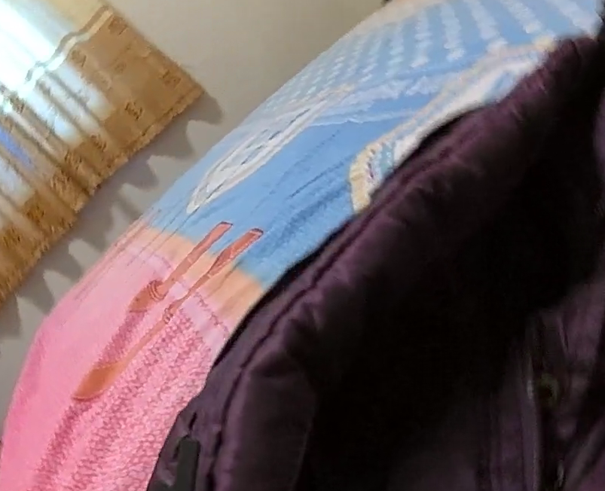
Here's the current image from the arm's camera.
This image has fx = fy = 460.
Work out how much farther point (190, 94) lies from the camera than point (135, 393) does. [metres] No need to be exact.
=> 1.40
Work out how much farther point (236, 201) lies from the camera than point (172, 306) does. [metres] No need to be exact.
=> 0.16
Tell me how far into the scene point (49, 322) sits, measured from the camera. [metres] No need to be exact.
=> 0.91
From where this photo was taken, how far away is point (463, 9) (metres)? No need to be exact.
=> 0.71
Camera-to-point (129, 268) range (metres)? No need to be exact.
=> 0.78
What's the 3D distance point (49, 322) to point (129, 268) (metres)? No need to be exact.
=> 0.31
